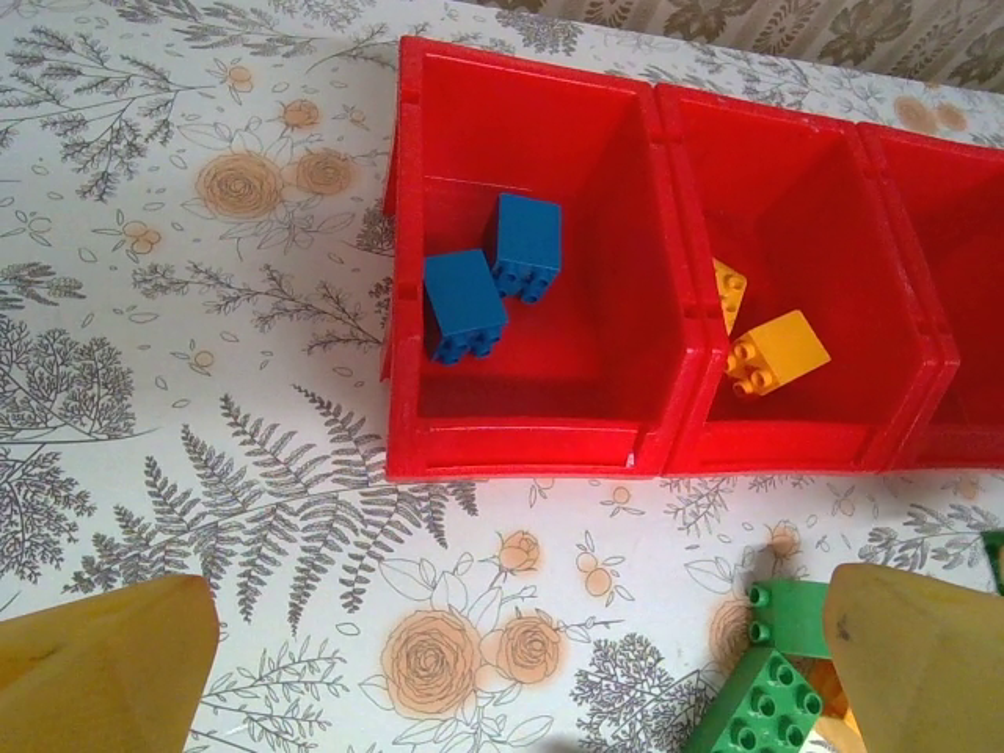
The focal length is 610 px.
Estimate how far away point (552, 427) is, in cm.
24.8
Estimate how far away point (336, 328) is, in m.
0.287
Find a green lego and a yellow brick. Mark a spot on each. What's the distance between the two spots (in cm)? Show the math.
Green lego: at (786, 623), depth ~ 27.2 cm
Yellow brick: at (778, 352), depth ~ 30.7 cm
Difference across the image ~ 12.4 cm
Depth difference = 30.7 - 27.2 = 3.5 cm
Straight-line distance = sqrt(difference across the image**2 + depth difference**2) = sqrt(12.4**2 + 3.5**2) = 12.9 cm
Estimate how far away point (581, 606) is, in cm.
27.0
